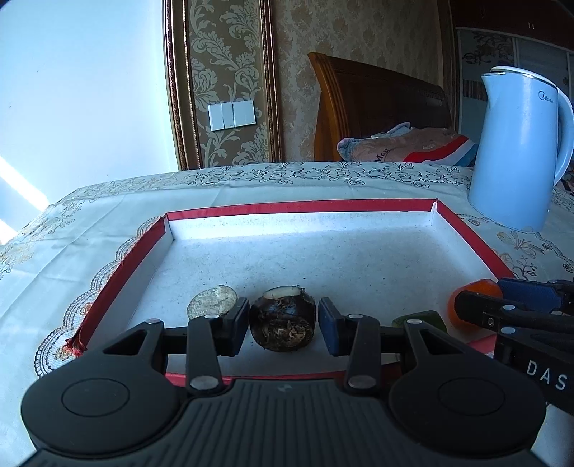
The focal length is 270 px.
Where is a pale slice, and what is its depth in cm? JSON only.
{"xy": [211, 302], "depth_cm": 16.4}
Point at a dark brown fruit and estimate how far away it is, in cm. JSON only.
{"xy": [283, 318], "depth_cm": 13.3}
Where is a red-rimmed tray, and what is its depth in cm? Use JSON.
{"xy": [118, 273], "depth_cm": 19.4}
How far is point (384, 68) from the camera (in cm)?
135.9
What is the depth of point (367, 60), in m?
1.24
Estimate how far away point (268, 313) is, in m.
0.14
